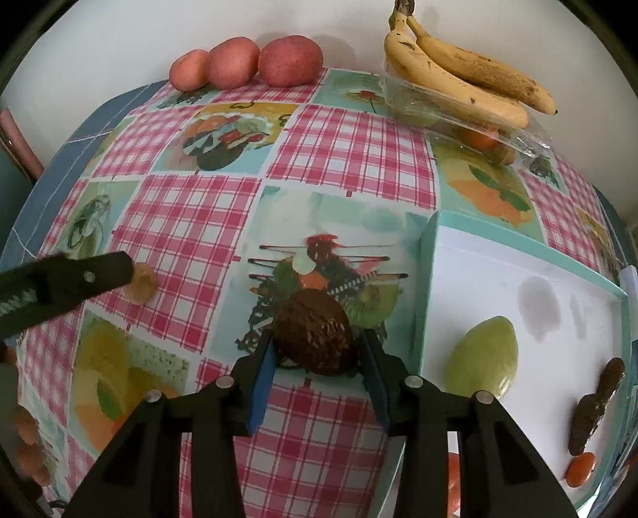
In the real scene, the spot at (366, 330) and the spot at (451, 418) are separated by 5.7 centimetres, point to point.
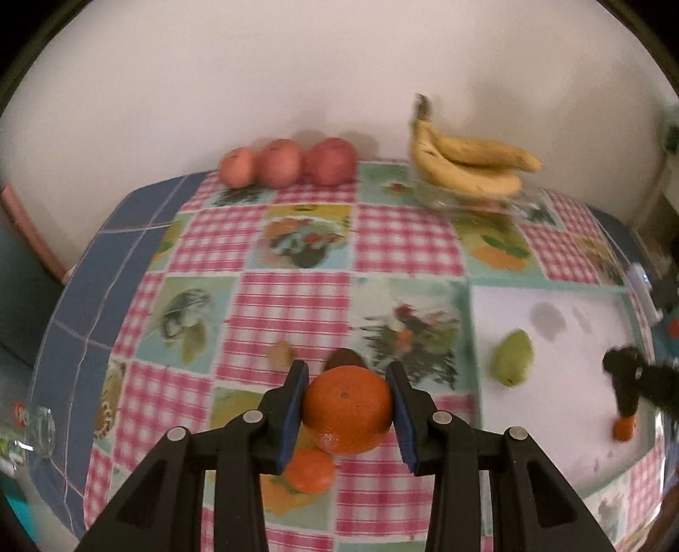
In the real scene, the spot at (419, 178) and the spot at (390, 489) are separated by 32.7 centimetres, point to point.
